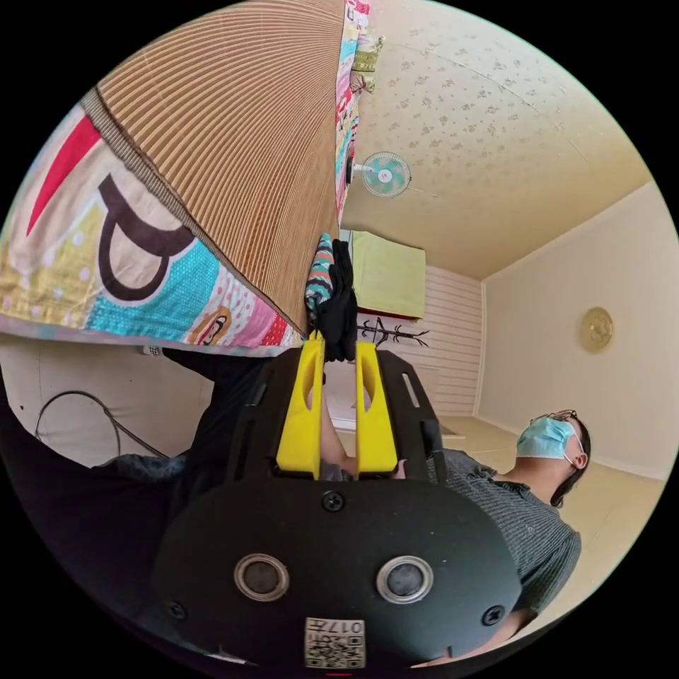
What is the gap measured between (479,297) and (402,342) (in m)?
1.50

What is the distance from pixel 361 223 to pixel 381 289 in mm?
809

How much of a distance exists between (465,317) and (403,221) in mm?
1565

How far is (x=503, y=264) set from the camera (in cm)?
201.3

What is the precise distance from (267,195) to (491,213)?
2236mm

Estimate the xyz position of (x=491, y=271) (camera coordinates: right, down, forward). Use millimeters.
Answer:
(2116, -1069, 2242)

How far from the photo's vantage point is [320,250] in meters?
0.71

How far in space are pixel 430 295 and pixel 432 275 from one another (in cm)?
31.1

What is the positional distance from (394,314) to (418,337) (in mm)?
454

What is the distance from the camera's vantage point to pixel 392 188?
1159 millimetres

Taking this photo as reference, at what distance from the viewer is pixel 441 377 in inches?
94.65

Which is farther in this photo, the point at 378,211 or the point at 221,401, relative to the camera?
the point at 378,211

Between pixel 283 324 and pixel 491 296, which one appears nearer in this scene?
pixel 283 324

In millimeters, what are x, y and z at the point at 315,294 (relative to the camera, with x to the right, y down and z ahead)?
(-92, -171, 638)

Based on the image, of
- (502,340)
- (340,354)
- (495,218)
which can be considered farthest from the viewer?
(502,340)

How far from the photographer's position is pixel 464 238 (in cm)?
186.3

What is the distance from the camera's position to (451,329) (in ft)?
8.08

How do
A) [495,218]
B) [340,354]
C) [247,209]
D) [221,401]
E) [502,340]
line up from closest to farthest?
[247,209]
[221,401]
[340,354]
[495,218]
[502,340]

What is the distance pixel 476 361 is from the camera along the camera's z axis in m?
2.44

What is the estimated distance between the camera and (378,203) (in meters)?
1.69

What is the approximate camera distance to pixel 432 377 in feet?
7.69

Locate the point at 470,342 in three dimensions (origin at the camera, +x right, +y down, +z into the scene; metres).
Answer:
(1.790, -0.055, 2.460)

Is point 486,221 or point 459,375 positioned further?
point 459,375
